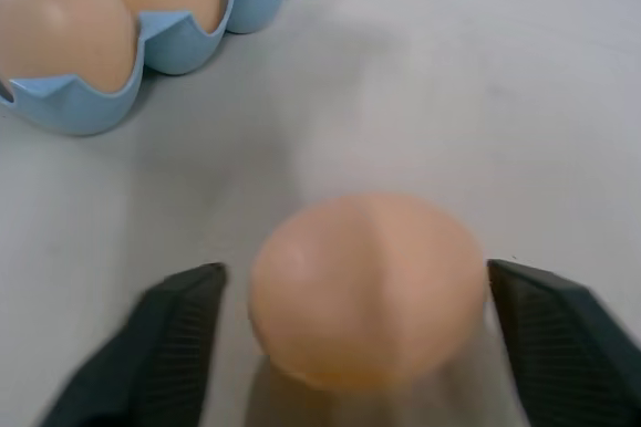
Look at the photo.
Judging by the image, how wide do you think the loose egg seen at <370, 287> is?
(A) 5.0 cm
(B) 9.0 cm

(A)

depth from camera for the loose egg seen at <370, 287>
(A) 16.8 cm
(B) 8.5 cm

(B)

